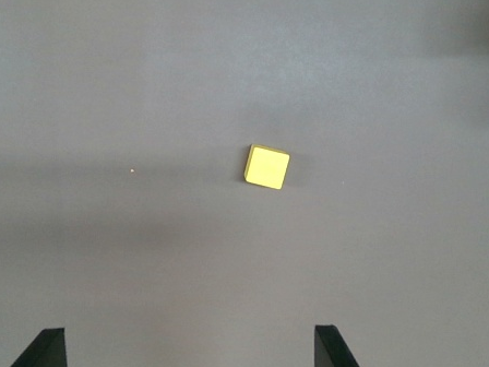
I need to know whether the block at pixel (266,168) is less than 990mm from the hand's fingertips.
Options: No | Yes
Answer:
Yes
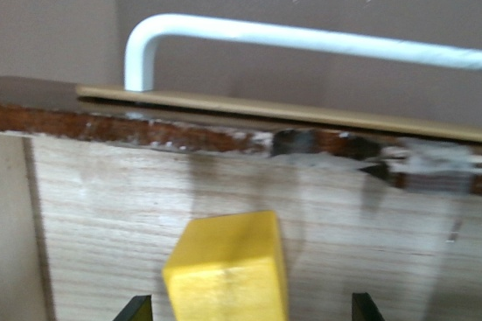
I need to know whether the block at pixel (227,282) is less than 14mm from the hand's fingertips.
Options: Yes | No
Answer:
No
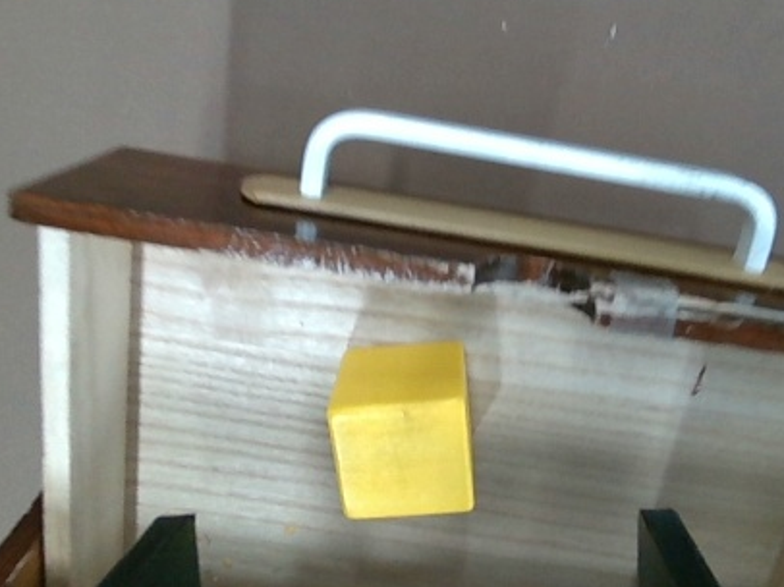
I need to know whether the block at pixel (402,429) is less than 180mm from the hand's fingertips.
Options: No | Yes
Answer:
Yes
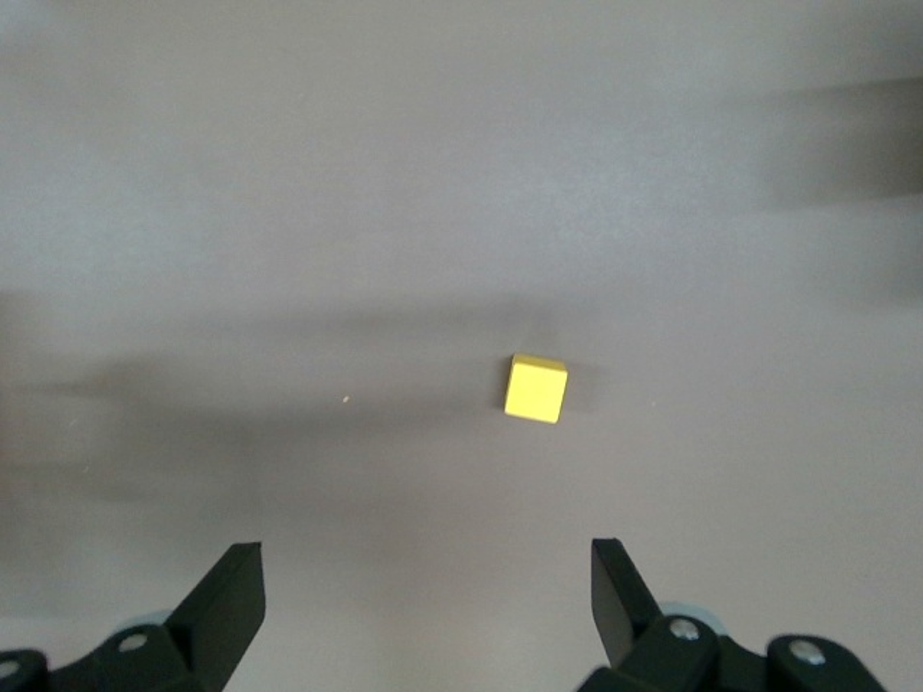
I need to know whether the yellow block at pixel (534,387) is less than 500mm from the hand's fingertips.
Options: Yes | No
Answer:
Yes
